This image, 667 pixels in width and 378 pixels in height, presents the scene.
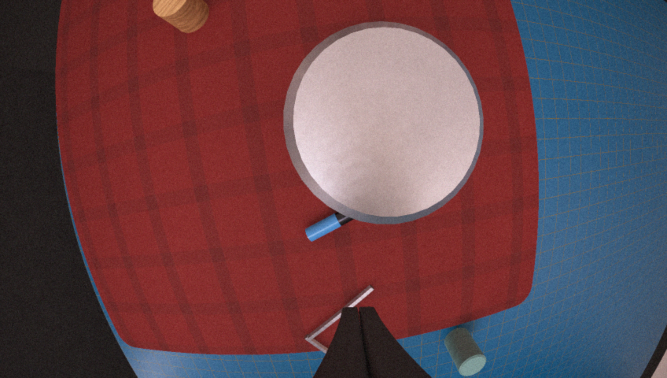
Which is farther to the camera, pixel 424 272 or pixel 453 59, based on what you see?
pixel 424 272

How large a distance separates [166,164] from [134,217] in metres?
0.063

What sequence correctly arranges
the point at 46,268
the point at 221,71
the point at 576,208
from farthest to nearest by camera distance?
the point at 46,268
the point at 576,208
the point at 221,71

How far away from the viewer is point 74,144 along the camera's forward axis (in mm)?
197

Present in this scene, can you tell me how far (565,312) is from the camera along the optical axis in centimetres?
23.6

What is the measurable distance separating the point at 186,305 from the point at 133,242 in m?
0.077

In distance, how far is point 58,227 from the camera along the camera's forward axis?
1.136ft

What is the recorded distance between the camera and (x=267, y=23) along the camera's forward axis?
185 millimetres

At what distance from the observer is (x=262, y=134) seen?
0.654 feet

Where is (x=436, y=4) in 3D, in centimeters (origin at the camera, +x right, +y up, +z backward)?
(8.1, 14.5, -18.2)

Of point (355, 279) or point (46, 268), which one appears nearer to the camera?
point (355, 279)

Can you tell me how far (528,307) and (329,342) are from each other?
0.207 m

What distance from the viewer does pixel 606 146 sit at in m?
0.202

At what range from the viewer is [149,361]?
24.1cm

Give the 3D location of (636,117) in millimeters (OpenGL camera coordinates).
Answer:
(368, 86, -196)

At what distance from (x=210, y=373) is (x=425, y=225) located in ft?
0.874

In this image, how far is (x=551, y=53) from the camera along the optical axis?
0.188m
